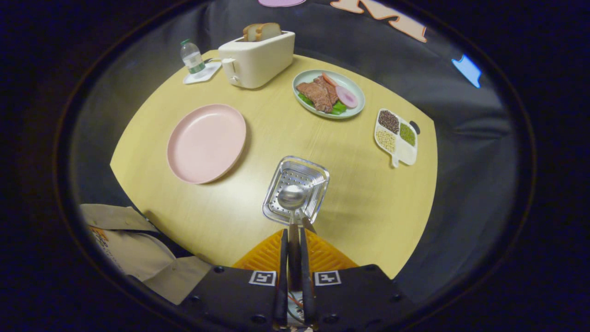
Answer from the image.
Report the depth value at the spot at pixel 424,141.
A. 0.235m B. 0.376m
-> B
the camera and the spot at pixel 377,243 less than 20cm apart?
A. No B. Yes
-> A
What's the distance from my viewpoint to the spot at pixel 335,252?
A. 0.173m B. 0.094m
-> B
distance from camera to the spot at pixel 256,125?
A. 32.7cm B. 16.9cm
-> A
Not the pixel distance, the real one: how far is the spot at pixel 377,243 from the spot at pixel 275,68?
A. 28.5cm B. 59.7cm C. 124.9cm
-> B
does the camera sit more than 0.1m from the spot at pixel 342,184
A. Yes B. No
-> A
